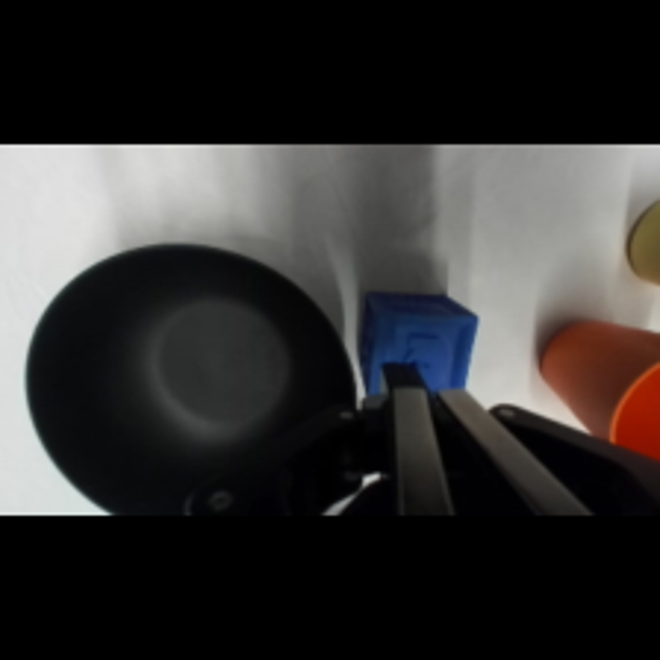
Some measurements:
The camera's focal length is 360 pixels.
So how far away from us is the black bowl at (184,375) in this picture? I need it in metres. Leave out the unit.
0.253
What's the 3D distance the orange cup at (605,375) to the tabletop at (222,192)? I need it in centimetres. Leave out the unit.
24.4
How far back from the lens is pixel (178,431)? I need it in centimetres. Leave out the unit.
25.9
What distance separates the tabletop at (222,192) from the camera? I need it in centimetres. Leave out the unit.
22.1
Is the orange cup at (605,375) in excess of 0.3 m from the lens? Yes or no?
no
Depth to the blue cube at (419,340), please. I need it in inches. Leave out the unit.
7.8
